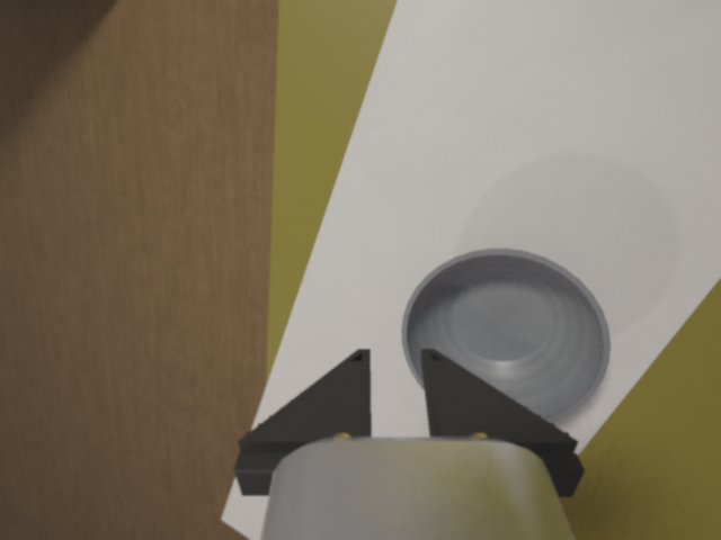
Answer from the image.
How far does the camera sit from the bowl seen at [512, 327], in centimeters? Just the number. 24.4
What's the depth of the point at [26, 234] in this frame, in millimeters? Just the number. 1580
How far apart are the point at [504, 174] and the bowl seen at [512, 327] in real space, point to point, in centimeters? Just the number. 9.0
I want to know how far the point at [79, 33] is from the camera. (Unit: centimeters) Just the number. 124.3
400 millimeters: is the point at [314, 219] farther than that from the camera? no
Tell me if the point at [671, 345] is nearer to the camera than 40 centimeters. yes
